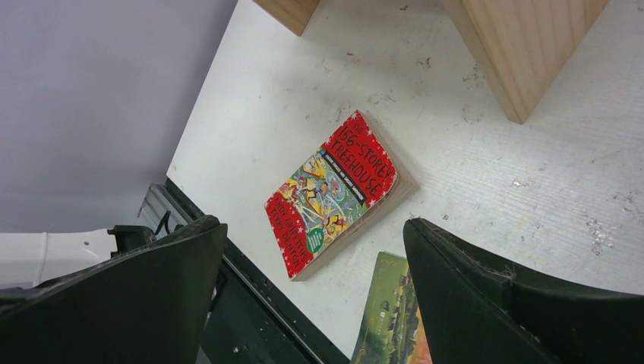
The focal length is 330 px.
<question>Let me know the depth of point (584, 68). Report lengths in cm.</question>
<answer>Around 29.1 cm.</answer>
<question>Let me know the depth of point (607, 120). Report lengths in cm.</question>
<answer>Around 27.3 cm.</answer>
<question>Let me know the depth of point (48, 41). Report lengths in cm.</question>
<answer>Around 57.7 cm.</answer>
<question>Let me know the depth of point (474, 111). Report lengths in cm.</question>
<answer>Around 34.6 cm.</answer>
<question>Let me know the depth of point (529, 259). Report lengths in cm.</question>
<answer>Around 28.6 cm.</answer>
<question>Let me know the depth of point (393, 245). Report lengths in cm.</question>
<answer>Around 37.0 cm.</answer>
